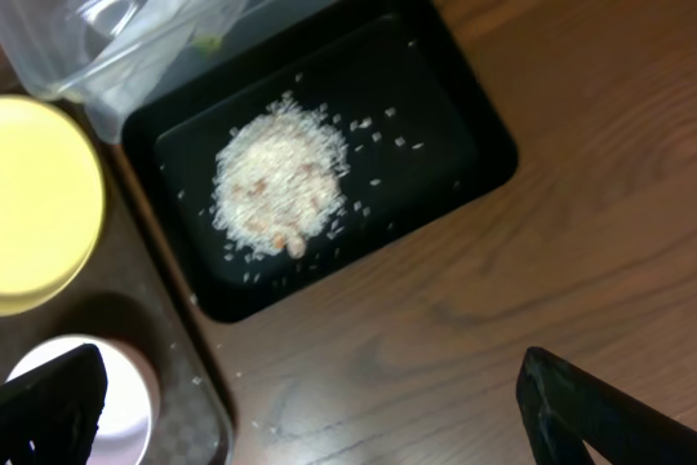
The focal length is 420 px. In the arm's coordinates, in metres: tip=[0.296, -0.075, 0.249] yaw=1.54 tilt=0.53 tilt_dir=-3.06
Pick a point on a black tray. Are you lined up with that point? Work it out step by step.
Black tray: at (371, 52)
Going straight down, the gripper lands at: (327, 301)
Error right in the picture ≈ 0.037 m
Error up in the picture ≈ 0.214 m
Picture right, in the arm's axes = (cos(yaw), sin(yaw)) = (cos(1.54), sin(1.54)) = (0.031, 1.000)
Picture up, in the arm's axes = (-sin(yaw), cos(yaw)) = (-1.000, 0.031)
Move = error right × picture right + error up × picture up = 0.037 × (0.031, 1.000) + 0.214 × (-1.000, 0.031) = (-0.213, 0.044) m
Target = tip + move = (0.296, -0.075) + (-0.213, 0.044) = (0.083, -0.031) m
Length of the move = √((-0.213)² + 0.044²) = 0.217 m
Lined up (within 0.02 m)? 0.217 ≥ 0.02, so no
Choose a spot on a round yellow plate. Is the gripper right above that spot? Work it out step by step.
Round yellow plate: at (1, 191)
Going straight down, the gripper lands at: (327, 301)
Error right in the picture ≈ -0.292 m
Error up in the picture ≈ 0.093 m
Picture right, in the arm's axes = (cos(yaw), sin(yaw)) = (cos(1.54), sin(1.54)) = (0.031, 1.000)
Picture up, in the arm's axes = (-sin(yaw), cos(yaw)) = (-1.000, 0.031)
Move = error right × picture right + error up × picture up = -0.292 × (0.031, 1.000) + 0.093 × (-1.000, 0.031) = (-0.102, -0.289) m
Target = tip + move = (0.296, -0.075) + (-0.102, -0.289) = (0.194, -0.364) m
Length of the move = √((-0.102)² + (-0.289)²) = 0.306 m
Lined up (within 0.02 m)? 0.306 ≥ 0.02, so no
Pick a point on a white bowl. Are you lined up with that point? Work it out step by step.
White bowl: at (127, 420)
Going straight down, the gripper lands at: (327, 301)
Error right in the picture ≈ -0.168 m
Error up in the picture ≈ -0.101 m
Picture right, in the arm's axes = (cos(yaw), sin(yaw)) = (cos(1.54), sin(1.54)) = (0.031, 1.000)
Picture up, in the arm's axes = (-sin(yaw), cos(yaw)) = (-1.000, 0.031)
Move = error right × picture right + error up × picture up = -0.168 × (0.031, 1.000) + (-0.101) × (-1.000, 0.031) = (0.096, -0.171) m
Target = tip + move = (0.296, -0.075) + (0.096, -0.171) = (0.392, -0.246) m
Length of the move = √(0.096² + (-0.171)²) = 0.196 m
Lined up (within 0.02 m)? 0.196 ≥ 0.02, so no
